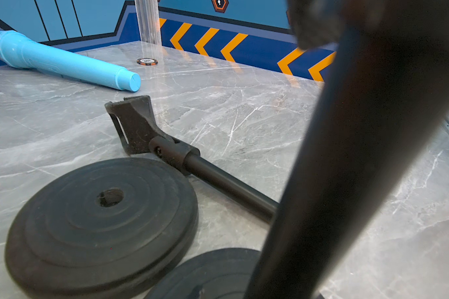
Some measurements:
After a horizontal flip of the picture, would the clip seen at (137, 125) sit further to the right or left than the blue microphone seen at (58, 62)?
A. left
B. right
Answer:
A
Would you agree or disagree that, from the camera's view, the blue microphone seen at (58, 62) is not on the gripper's left?
A. agree
B. disagree
Answer:
B
If the camera may only move in a straight line, which of the clip seen at (137, 125) or the blue microphone seen at (58, 62) is the shorter trip to bump?
A. the clip
B. the blue microphone
Answer:
A
